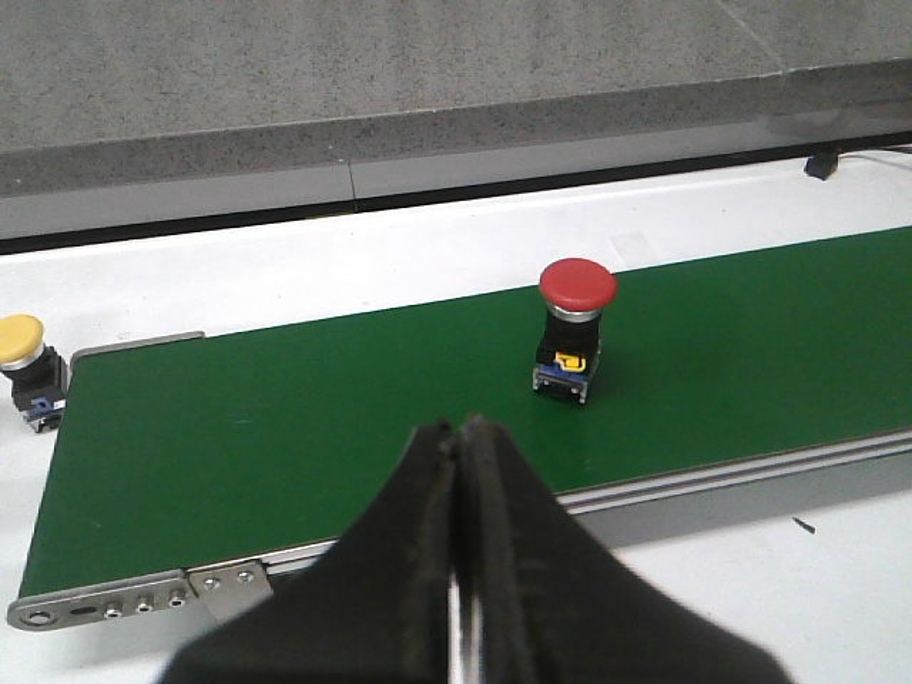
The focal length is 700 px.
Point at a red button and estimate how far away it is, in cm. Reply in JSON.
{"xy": [574, 284], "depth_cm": 33.9}
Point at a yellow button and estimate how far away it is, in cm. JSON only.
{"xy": [20, 331], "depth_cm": 43.0}
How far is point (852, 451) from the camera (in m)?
0.369
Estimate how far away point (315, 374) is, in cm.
40.6
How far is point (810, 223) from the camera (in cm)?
59.4
